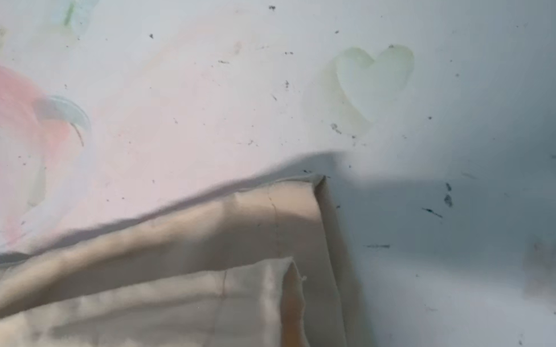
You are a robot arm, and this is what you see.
Query: How far off is the spot at pixel (383, 260) from whoever took this picture? Reply in plain English.
Result: The spot at pixel (383, 260) sits 16.1 centimeters from the camera.
Query: Check if the spot at pixel (121, 36) is closer to camera than the spot at pixel (375, 43).
Result: no
Query: distance camera the spot at pixel (317, 19)
Reply in plain English.
Result: The depth at the spot at pixel (317, 19) is 18.7 centimeters.
